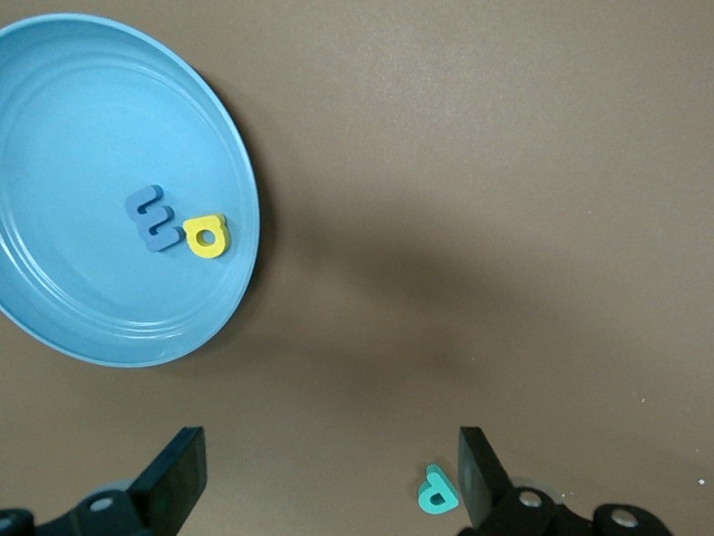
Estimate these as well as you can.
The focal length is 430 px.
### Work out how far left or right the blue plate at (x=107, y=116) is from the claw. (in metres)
For the blue plate at (x=107, y=116): 0.138 m left.

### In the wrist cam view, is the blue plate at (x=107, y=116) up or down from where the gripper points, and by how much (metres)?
That's 0.146 m up, gripper frame.

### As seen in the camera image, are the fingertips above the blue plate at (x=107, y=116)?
No.

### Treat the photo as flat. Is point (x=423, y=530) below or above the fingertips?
In the photo, point (x=423, y=530) is below the fingertips.

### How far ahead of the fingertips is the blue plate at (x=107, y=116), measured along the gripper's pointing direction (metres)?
Something like 0.100 m.

